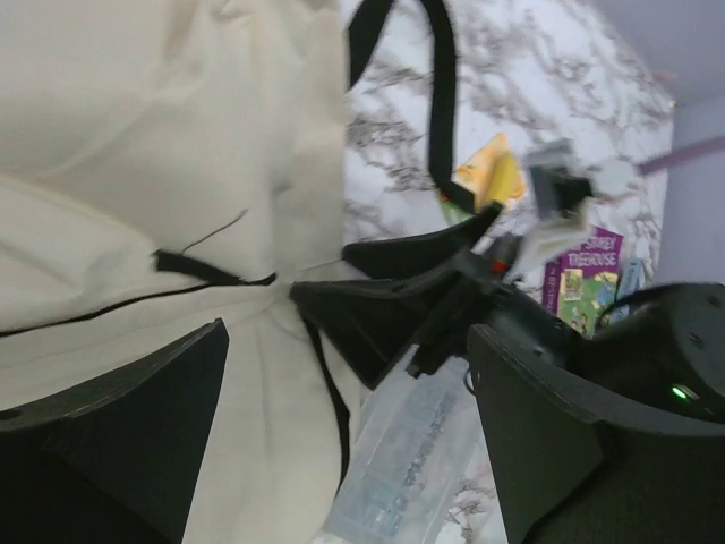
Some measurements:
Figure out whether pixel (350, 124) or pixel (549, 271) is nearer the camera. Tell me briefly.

Weighing pixel (549, 271) against pixel (350, 124) for camera distance, the nearer is pixel (350, 124).

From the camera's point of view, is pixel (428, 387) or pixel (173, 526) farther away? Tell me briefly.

When pixel (173, 526) and pixel (428, 387) are compared by camera distance, the farther is pixel (428, 387).

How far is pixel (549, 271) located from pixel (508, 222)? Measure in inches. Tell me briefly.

Taking depth into account, pixel (549, 271) and pixel (508, 222) are 3.7 inches apart.

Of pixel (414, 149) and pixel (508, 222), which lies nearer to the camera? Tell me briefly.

Depth-wise, of pixel (414, 149) and pixel (508, 222), the nearer is pixel (414, 149).

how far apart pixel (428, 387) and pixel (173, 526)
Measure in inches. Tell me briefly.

Between pixel (428, 387) and pixel (173, 526), the distance is 13.2 inches.

